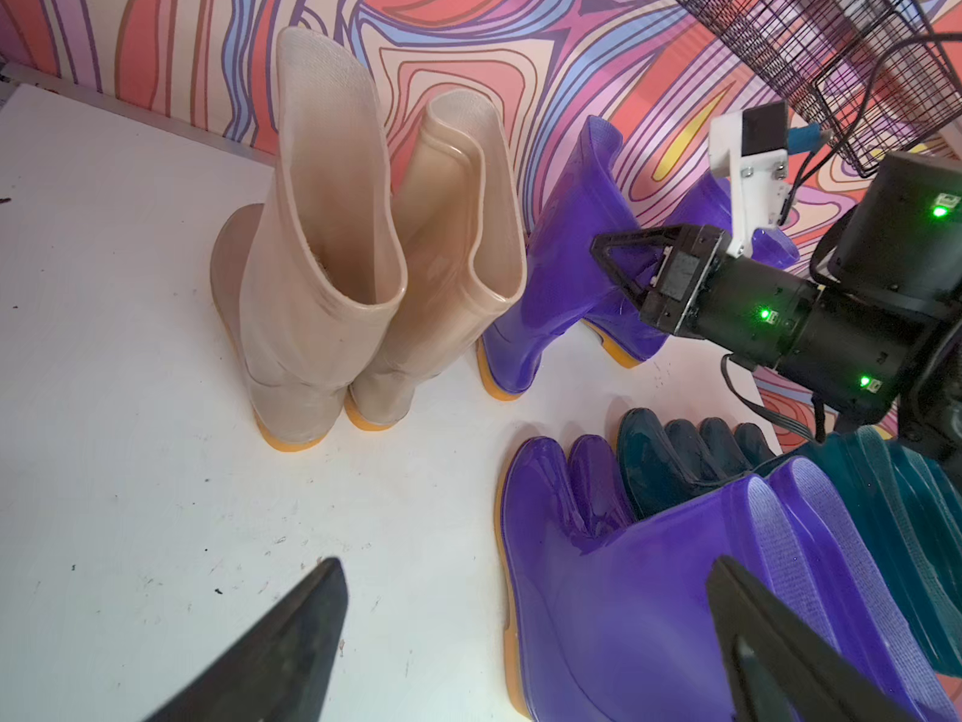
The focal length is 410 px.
In this picture, how far from the camera is the purple boot located at (611,649)?
A) 0.172 meters B) 0.293 meters C) 0.101 meters
=> B
Please say if the purple boot located at (611,649) is on the left or right of the tool.
A) left B) right
=> B
Where does the glossy beige rubber boot located at (307,255) sit, left or right, with respect to the gripper?
A) right B) left
=> B
How far must the end effector move forward until its tips are level with the glossy beige rubber boot located at (307,255)?
A) 0.033 meters B) 0.097 meters C) 0.056 meters
=> B
